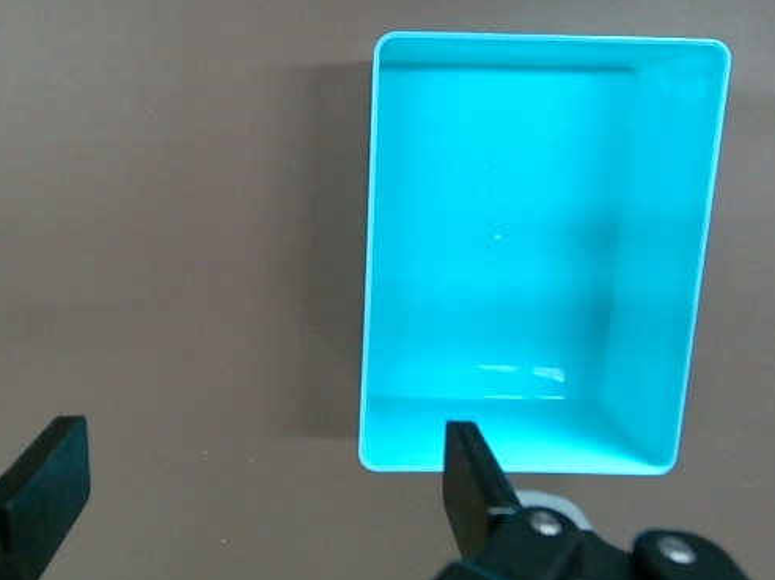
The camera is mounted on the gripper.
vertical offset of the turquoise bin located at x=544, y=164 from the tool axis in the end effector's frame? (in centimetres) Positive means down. -6.0
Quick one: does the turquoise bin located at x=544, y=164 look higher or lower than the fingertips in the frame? higher
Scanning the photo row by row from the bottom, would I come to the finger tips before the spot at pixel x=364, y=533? no
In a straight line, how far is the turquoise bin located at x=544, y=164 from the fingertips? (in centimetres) 41.9
